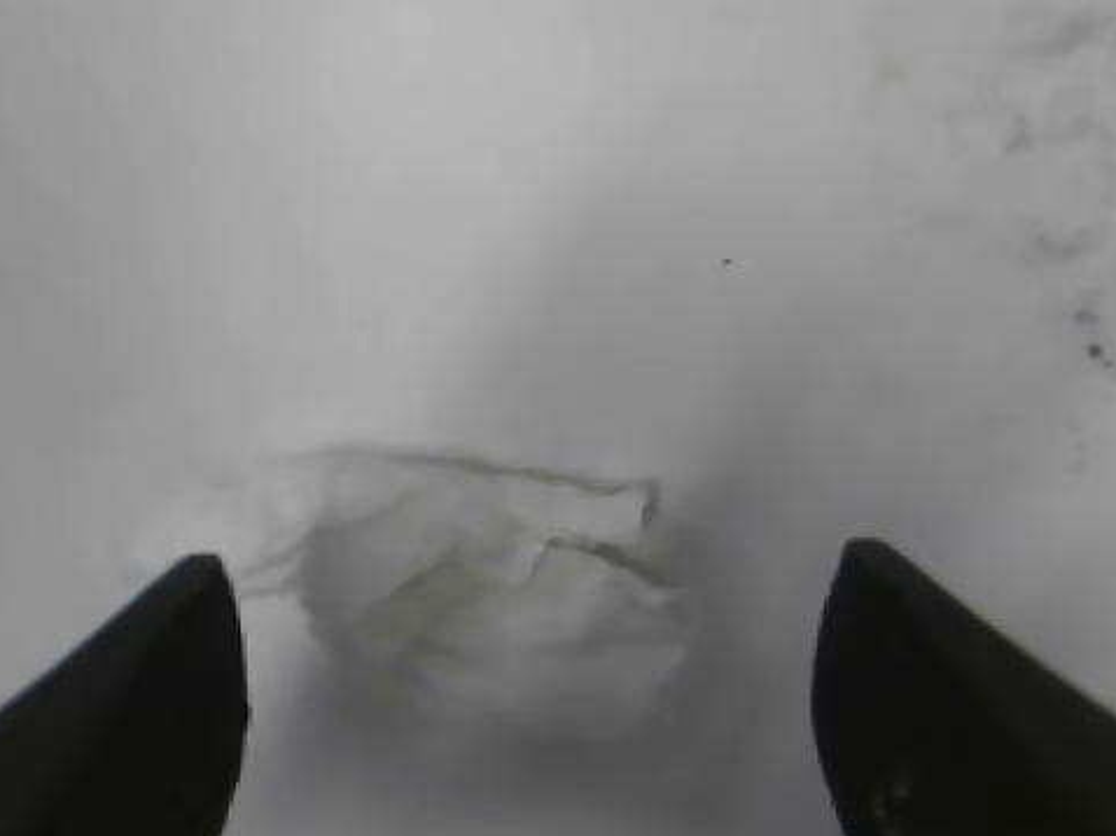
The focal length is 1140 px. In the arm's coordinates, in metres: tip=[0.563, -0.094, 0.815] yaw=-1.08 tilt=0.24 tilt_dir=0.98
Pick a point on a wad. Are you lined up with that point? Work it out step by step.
Wad: at (470, 596)
Going straight down, the gripper lands at: (553, 554)
Offset right in the picture ≈ -0.011 m
Offset up in the picture ≈ -0.008 m
Picture right, in the arm's axes = (cos(yaw), sin(yaw)) = (cos(-1.08), sin(-1.08)) = (0.471, -0.882)
Picture up, in the arm's axes = (-sin(yaw), cos(yaw)) = (0.882, 0.471)
Move = offset right × picture right + offset up × picture up = -0.011 × (0.471, -0.882) + (-0.008) × (0.882, 0.471) = (-0.012, 0.006) m
New position = tip + move = (0.563, -0.094) + (-0.012, 0.006) = (0.551, -0.088) m
Length of the move = √((-0.012)² + 0.006²) = 0.013 m
Lined up (within 0.02 m)? 0.013 < 0.02, so yes
